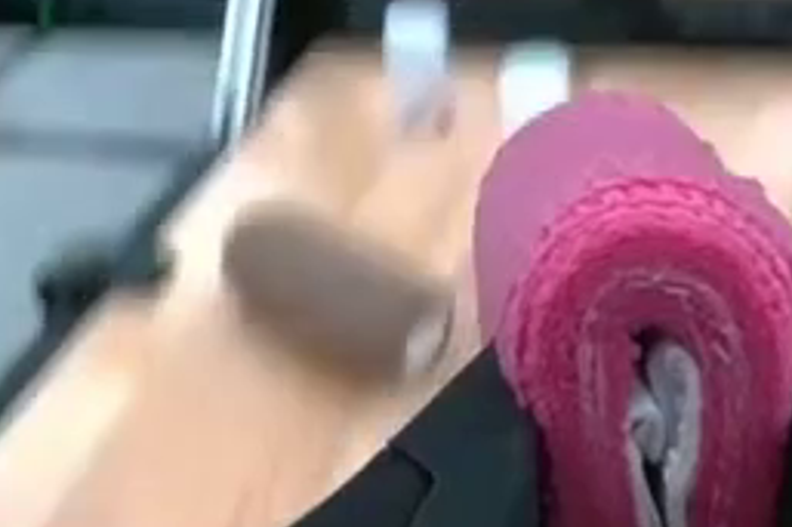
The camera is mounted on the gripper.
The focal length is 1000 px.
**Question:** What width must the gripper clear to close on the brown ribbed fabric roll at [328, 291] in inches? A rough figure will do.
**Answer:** Approximately 2 inches

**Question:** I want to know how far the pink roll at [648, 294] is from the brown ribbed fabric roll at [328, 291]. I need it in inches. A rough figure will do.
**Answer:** Approximately 13 inches

